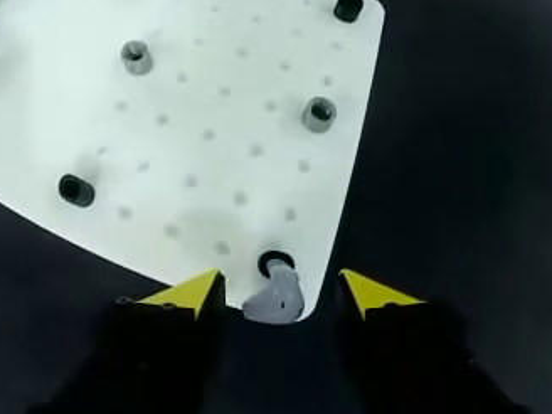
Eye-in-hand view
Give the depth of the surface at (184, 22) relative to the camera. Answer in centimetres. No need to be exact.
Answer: around 14 centimetres
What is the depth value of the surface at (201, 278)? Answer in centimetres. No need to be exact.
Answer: around 10 centimetres
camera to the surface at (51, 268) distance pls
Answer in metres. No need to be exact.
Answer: around 0.13 metres
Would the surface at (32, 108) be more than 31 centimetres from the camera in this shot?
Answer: no
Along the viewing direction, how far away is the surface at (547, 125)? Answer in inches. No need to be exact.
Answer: around 7 inches
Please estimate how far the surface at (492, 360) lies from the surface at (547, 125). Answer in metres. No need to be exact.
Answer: around 0.14 metres
